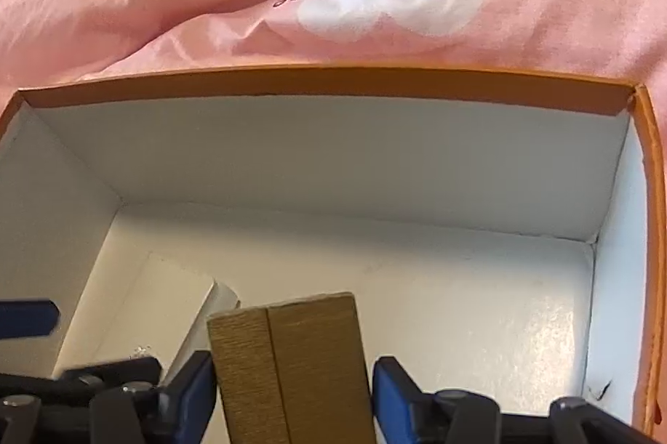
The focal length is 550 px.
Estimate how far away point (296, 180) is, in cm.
27.2
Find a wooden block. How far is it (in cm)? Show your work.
Position in the image: (242, 349)
Endpoints: (224, 411), (282, 401)
Size in the image = √((282 - 224)² + (411 - 401)²) = 59 px
True size ≈ 1.5 cm
Distance = focal length × true size / size in the image = 550 × 1.5 / 59 = 14.0 cm
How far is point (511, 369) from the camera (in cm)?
23.0
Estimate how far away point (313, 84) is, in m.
0.205
